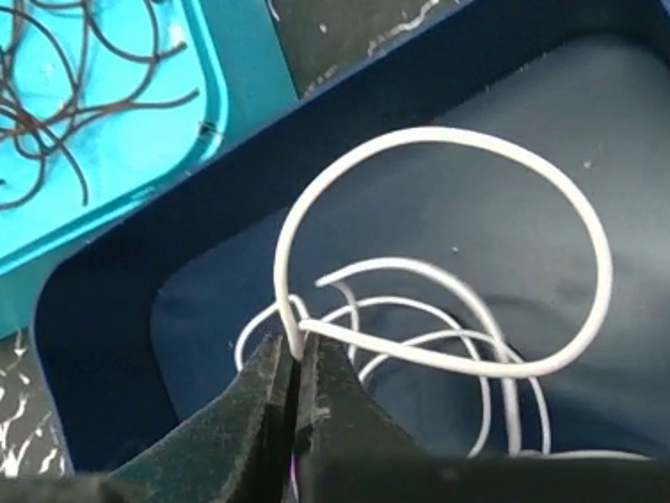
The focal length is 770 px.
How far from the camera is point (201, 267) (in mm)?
260

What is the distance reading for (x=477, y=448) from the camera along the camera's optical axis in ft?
0.706

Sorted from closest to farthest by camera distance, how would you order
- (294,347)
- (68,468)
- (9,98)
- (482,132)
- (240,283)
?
(294,347) < (68,468) < (482,132) < (240,283) < (9,98)

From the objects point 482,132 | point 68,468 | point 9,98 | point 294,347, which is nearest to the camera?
point 294,347

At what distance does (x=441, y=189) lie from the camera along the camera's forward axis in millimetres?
229

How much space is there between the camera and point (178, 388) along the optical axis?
25.9cm

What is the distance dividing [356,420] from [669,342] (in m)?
0.134

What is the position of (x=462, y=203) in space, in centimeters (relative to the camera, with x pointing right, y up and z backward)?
(3.7, 1.4, -22.6)

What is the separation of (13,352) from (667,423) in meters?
0.230

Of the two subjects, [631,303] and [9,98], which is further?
[9,98]

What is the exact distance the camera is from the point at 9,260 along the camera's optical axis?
0.743ft

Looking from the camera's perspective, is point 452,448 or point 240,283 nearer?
point 452,448

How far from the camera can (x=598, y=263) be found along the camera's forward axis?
0.648 feet

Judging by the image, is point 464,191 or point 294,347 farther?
point 464,191

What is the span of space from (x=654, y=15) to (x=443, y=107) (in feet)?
0.217

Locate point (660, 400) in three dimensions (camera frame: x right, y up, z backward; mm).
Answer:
(85, -39, -199)

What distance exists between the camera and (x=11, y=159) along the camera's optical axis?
0.298 meters

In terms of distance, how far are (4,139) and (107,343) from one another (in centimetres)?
10.8

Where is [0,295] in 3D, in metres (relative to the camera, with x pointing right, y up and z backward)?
(-0.108, -0.014, -0.249)

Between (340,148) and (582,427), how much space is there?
102mm

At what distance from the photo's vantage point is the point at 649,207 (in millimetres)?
205

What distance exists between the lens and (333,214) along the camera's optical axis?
24.2 centimetres

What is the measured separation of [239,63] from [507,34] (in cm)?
7.6
